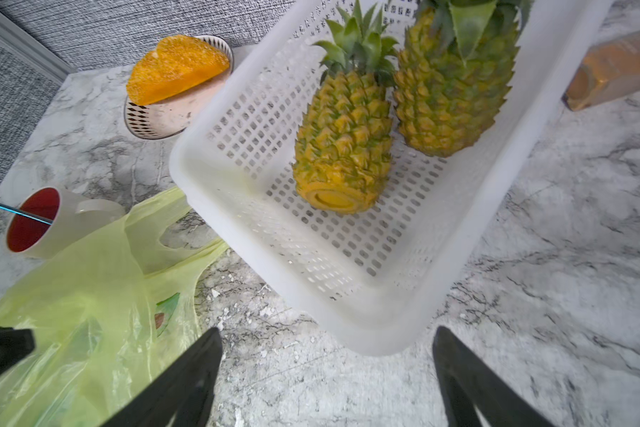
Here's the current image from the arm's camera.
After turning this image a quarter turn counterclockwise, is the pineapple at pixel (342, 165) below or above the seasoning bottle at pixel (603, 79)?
Below.
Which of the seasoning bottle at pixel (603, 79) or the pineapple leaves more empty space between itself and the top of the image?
The pineapple.
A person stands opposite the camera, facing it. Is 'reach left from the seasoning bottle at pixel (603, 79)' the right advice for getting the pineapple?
No.
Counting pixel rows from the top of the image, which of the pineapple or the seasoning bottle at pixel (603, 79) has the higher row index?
The pineapple.
